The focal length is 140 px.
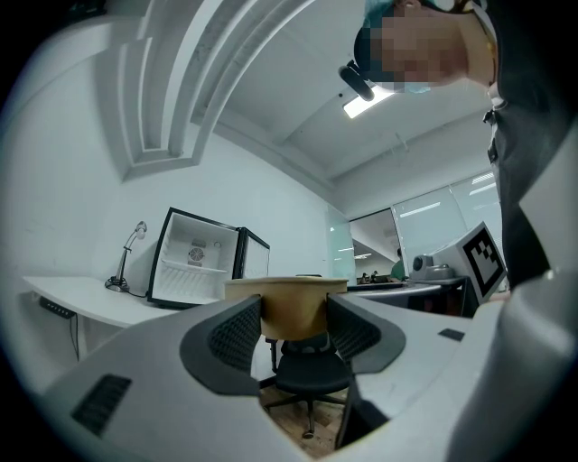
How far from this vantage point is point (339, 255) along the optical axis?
223.3cm

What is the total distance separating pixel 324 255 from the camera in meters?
1.98

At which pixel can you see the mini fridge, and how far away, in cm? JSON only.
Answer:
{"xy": [194, 261], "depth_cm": 74.7}

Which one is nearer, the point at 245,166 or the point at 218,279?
the point at 218,279

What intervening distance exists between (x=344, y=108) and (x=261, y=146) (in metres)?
1.24

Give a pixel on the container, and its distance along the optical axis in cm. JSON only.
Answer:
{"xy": [287, 306], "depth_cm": 8.7}

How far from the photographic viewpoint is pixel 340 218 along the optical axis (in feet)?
8.78

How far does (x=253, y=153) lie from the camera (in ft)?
5.24

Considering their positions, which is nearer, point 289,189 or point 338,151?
point 289,189

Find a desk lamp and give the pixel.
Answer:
(123, 265)

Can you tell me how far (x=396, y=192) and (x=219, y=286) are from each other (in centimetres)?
295.6

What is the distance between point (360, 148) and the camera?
2.27m

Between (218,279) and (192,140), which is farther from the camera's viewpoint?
(192,140)

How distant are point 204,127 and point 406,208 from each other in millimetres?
3003

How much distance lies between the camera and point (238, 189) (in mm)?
1307

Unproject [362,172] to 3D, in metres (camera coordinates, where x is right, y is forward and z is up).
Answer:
(1.577, 2.677, 1.268)

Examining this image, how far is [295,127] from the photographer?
1837mm

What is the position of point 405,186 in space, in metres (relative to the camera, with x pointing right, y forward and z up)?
(2.086, 2.005, 0.803)

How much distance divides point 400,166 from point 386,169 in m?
0.28

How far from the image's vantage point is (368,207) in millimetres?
2508
